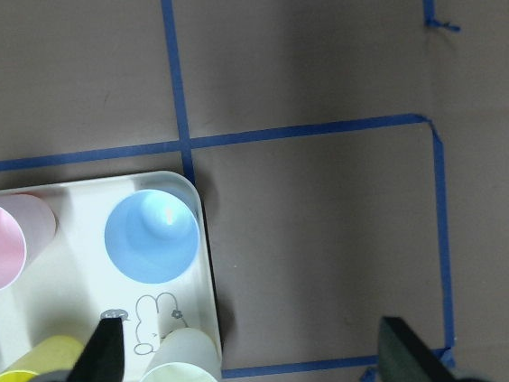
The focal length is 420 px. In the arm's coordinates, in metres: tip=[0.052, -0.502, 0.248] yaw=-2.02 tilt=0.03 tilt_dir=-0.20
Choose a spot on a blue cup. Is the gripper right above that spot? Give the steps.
Blue cup: at (151, 236)
Where the gripper would land: (239, 213)
Offset right in the image ≈ -0.086 m
Offset up in the image ≈ -0.019 m
Image right, in the arm's axes = (cos(yaw), sin(yaw)) = (cos(-2.02), sin(-2.02)) = (-0.434, -0.901)
Image up, in the arm's axes = (-sin(yaw), cos(yaw)) = (0.901, -0.434)
Move = offset right · image right + offset up · image up = -0.086 · (-0.434, -0.901) + (-0.019) · (0.901, -0.434) = (0.020, 0.086) m
Goal = tip + move = (0.052, -0.502) + (0.020, 0.086) = (0.072, -0.416) m
Length of the move = √(0.020² + 0.086²) = 0.088 m
Lined up (within 0.02 m)? 0.088 ≥ 0.02, so no
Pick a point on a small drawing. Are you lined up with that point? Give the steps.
Small drawing: at (153, 331)
Where the gripper would land: (239, 213)
Offset right in the image ≈ -0.089 m
Offset up in the image ≈ -0.121 m
Image right, in the arm's axes = (cos(yaw), sin(yaw)) = (cos(-2.02), sin(-2.02)) = (-0.434, -0.901)
Image up, in the arm's axes = (-sin(yaw), cos(yaw)) = (0.901, -0.434)
Move = offset right · image right + offset up · image up = -0.089 · (-0.434, -0.901) + (-0.121) · (0.901, -0.434) = (-0.070, 0.133) m
Goal = tip + move = (0.052, -0.502) + (-0.070, 0.133) = (-0.018, -0.369) m
Length of the move = √((-0.070)² + 0.133²) = 0.150 m
Lined up (within 0.02 m)? 0.150 ≥ 0.02, so no
